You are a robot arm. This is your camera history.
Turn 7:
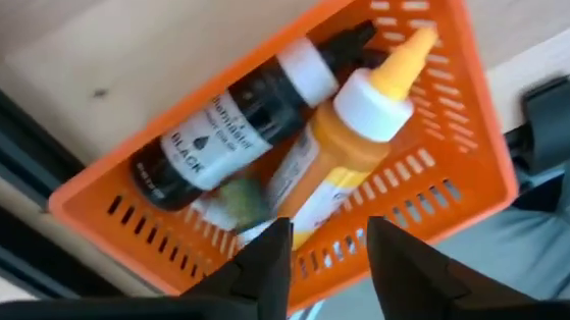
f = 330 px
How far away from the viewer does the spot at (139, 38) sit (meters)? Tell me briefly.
0.153m, roughly.
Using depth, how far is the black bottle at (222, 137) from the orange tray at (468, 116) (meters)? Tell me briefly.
Close to 0.099m.
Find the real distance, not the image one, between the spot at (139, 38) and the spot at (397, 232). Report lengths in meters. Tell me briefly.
0.139m
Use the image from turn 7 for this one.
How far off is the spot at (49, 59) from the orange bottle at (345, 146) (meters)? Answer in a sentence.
My estimate is 0.141m.
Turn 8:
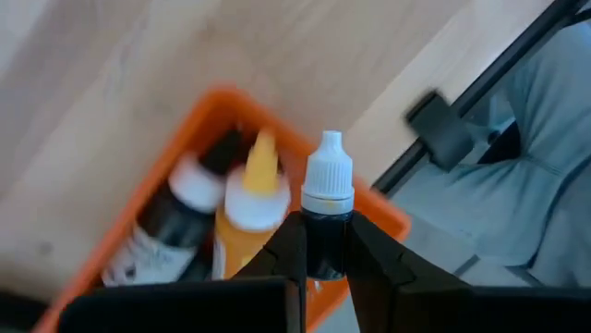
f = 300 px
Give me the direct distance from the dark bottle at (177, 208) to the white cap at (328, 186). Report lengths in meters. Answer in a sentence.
That's roughly 0.078m.
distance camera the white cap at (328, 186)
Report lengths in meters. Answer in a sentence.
I'd say 0.091m.
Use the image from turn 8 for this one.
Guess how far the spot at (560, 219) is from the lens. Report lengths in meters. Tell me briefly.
0.592m, roughly.
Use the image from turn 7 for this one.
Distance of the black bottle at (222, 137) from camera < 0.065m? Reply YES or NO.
NO.
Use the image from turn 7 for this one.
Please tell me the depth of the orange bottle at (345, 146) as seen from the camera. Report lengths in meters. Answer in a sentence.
The camera is 0.127m from the orange bottle at (345, 146).
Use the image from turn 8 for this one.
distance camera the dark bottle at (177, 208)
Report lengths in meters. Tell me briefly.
Somewhere near 0.135m.
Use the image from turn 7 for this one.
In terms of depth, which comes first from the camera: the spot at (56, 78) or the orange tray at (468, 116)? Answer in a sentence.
The nearer one is the orange tray at (468, 116).
